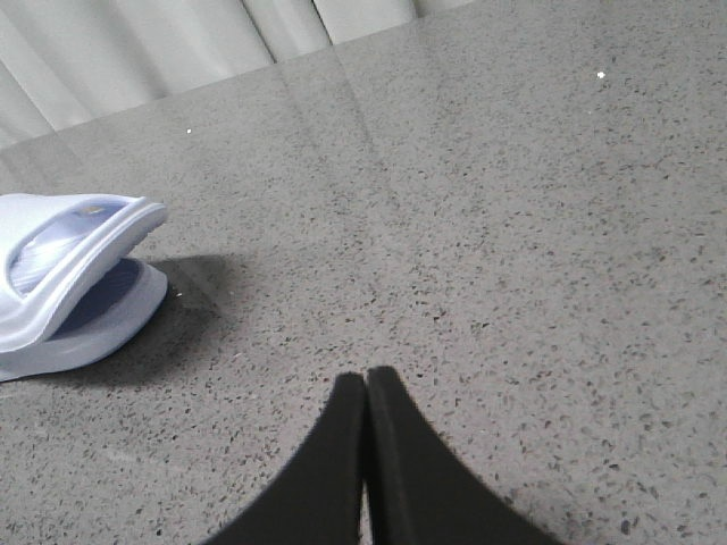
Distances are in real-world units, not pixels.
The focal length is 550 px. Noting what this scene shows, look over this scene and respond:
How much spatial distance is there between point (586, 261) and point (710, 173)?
71 millimetres

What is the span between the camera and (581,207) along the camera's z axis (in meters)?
0.265

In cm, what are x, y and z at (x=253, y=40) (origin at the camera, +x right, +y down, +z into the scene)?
(-12.9, -25.0, 63.5)

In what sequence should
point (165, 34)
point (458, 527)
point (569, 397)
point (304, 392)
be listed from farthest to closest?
point (165, 34) → point (304, 392) → point (569, 397) → point (458, 527)

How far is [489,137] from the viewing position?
1.123 ft

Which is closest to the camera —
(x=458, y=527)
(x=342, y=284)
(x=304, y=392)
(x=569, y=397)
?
(x=458, y=527)

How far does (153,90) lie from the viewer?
72.3 centimetres

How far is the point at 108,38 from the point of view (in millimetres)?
686

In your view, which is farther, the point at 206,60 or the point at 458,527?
the point at 206,60

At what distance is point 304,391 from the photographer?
245 mm

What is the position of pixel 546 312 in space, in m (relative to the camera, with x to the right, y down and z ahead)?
(0.073, 0.021, 0.226)

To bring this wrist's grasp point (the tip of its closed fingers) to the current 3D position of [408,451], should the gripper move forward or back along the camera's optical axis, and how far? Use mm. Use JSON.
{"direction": "back", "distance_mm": 36}

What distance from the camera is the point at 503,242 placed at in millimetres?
267

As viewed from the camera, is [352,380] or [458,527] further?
[352,380]

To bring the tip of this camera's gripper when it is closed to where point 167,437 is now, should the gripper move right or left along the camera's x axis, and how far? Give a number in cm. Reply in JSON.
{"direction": "left", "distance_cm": 9.3}

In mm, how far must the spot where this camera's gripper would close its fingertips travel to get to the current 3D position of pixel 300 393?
134

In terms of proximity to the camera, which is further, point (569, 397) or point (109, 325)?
point (109, 325)

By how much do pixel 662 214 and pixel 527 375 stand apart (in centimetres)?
9.8

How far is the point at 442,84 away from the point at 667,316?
0.274 m

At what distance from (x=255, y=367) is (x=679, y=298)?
185mm

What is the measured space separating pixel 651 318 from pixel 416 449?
0.158 m

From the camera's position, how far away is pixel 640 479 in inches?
6.58

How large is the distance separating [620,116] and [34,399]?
36.5 cm

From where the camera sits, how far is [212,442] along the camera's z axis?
0.802 ft

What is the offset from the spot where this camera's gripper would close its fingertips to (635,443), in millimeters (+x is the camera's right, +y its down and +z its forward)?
(83, 25, 58)

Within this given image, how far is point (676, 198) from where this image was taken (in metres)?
0.245

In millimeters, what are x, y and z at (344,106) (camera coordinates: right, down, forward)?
(-19, -129, 465)
